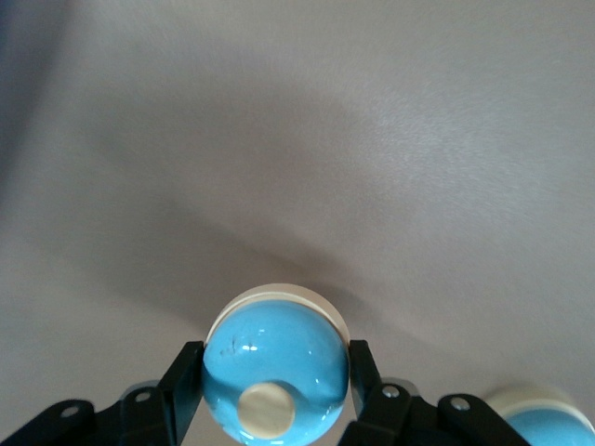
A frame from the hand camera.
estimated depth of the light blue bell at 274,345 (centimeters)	13
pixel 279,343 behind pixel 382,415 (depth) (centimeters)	3
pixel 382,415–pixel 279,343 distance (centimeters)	4
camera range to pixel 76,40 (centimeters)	16
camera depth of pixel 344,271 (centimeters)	19
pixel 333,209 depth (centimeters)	18
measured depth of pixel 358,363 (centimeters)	13
